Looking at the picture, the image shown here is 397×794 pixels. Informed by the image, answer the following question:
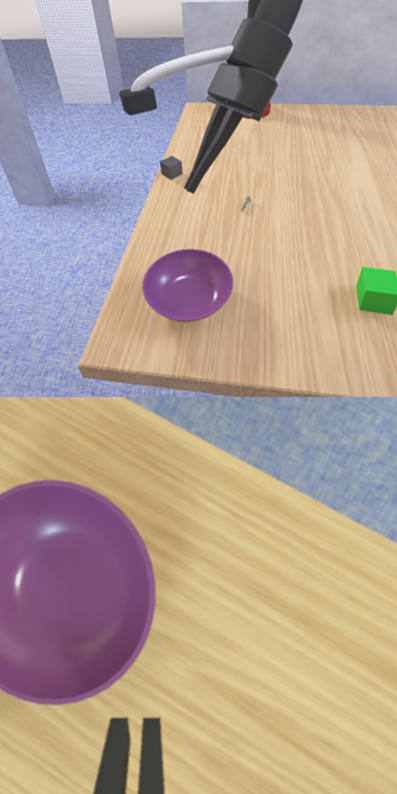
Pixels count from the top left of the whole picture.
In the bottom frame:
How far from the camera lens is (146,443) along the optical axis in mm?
222

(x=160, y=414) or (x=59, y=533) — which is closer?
(x=59, y=533)

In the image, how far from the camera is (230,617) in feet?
0.718

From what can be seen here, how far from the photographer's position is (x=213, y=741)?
22.2cm

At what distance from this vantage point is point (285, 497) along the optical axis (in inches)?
8.38

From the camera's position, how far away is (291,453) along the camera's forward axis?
1.039 metres

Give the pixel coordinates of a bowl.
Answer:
(52, 592)

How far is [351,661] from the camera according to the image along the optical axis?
0.211 meters

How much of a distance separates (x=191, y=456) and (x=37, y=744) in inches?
7.56

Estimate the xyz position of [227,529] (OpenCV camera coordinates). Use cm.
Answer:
(1.6, -3.6, 21.8)

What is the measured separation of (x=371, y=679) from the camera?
210 mm

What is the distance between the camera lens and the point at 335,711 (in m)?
0.213

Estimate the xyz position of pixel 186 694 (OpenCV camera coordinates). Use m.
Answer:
(-0.007, 0.055, 0.224)

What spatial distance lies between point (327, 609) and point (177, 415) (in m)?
1.003

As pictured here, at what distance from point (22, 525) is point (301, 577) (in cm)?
15.6

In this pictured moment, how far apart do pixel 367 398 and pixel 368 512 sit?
0.919 ft
